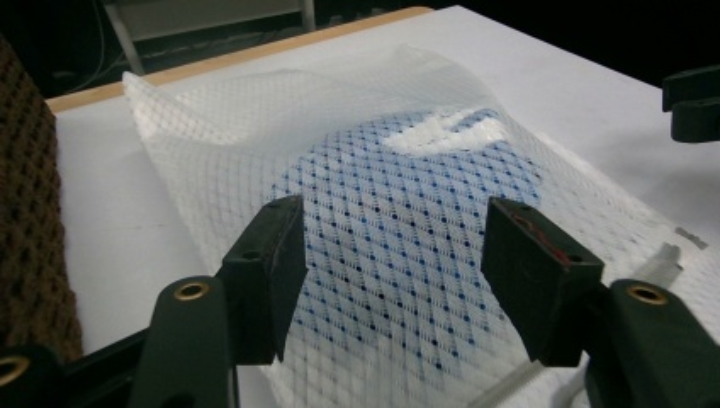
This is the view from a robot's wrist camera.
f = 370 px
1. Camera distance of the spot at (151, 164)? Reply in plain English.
From the viewpoint of this photo, the spot at (151, 164) is 0.274 m away.
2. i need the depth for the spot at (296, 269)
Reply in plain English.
From the lens, the spot at (296, 269) is about 0.088 m away.
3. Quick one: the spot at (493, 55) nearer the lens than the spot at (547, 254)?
No.
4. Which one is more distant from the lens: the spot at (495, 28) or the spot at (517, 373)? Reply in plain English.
For the spot at (495, 28) versus the spot at (517, 373), the deeper object is the spot at (495, 28).
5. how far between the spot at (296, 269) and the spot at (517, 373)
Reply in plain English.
Straight-line distance, the spot at (296, 269) to the spot at (517, 373): 0.133 m.
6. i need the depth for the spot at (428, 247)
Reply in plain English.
The picture puts the spot at (428, 247) at a depth of 0.177 m.
